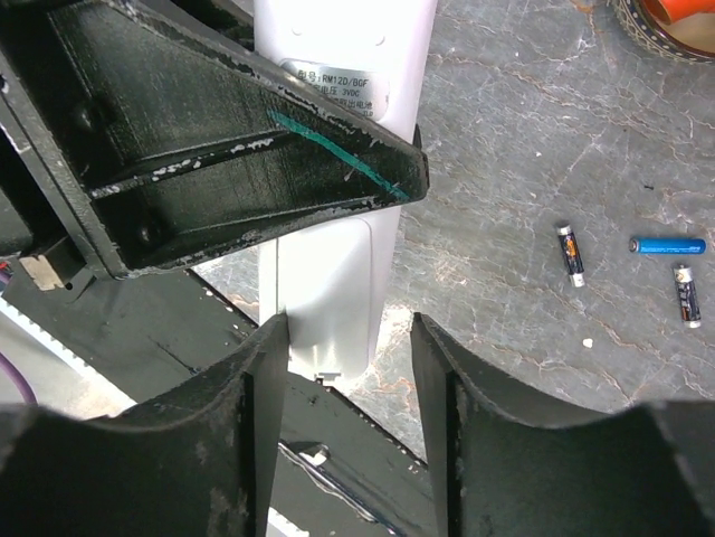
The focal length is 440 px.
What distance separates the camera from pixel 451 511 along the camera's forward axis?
92 millimetres

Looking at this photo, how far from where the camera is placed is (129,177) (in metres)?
0.103

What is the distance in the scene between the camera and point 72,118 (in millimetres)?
95

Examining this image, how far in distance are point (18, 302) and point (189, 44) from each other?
13.57 inches

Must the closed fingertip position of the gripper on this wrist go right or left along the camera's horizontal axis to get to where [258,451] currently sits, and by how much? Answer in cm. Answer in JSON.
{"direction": "left", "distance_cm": 2.0}

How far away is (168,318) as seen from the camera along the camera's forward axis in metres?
0.329

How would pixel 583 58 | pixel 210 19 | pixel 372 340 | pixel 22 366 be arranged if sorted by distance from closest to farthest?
1. pixel 210 19
2. pixel 372 340
3. pixel 583 58
4. pixel 22 366

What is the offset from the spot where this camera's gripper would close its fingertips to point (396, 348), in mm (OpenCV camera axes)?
(32, 40, 170)

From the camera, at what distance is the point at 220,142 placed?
0.105 meters

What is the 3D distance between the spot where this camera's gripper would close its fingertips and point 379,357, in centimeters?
18.1

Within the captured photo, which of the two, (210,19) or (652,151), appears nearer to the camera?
(210,19)

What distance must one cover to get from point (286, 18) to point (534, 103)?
0.222 metres

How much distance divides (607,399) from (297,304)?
278mm

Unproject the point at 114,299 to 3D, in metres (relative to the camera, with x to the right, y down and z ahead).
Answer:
(-0.182, 0.023, 0.328)

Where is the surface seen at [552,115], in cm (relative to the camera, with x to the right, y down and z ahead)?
(12.5, -9.7, 27.5)

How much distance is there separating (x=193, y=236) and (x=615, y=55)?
0.911ft

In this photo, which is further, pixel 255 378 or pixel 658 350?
pixel 658 350

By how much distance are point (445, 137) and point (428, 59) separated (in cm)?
4.9

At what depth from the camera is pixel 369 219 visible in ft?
0.413

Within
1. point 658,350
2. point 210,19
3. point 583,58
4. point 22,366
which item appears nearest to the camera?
point 210,19

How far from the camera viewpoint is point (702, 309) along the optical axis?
29.3 cm

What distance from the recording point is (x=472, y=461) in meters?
0.075

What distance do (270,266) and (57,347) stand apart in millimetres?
300

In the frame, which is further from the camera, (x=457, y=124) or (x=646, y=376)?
(x=646, y=376)

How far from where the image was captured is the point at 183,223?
0.118 metres

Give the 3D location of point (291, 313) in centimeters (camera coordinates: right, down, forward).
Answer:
(-2.1, 1.5, 14.3)

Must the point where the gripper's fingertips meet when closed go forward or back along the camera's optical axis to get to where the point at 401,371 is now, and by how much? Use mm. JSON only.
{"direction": "forward", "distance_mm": 174}
